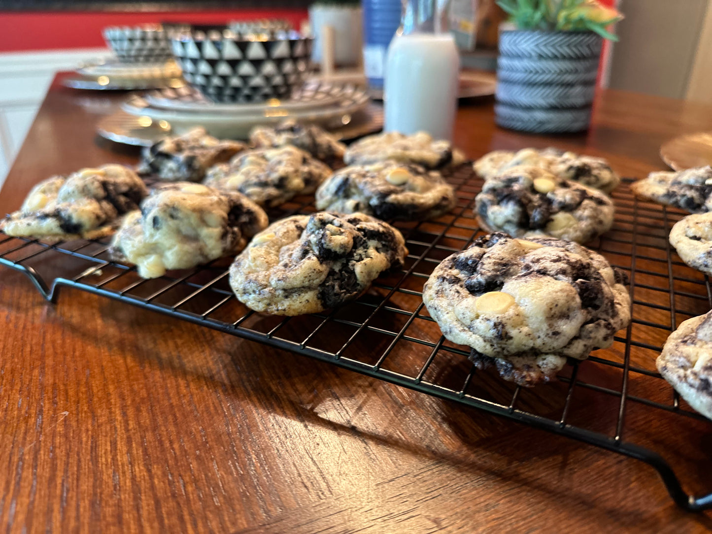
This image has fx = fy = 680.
- What's the ceramic planter located at <546, 80>'s width, in inches? Leave out the unit.
= 5.1
- Any idea how wide the small white pot is, in inches? Leave out the unit.
= 4.4
- Do you think the small white pot or the ceramic planter located at <546, 80> is closer to the camera?
= ceramic planter
- Report the longest visible dimension of the black and white patterned bowl located at <243, 63>. Use inches. Leave out the unit.
= 5.7
- Before I go further, how long is the silver charger plate located at <158, 129>, in inches? Leave out the unit.
= 12.6
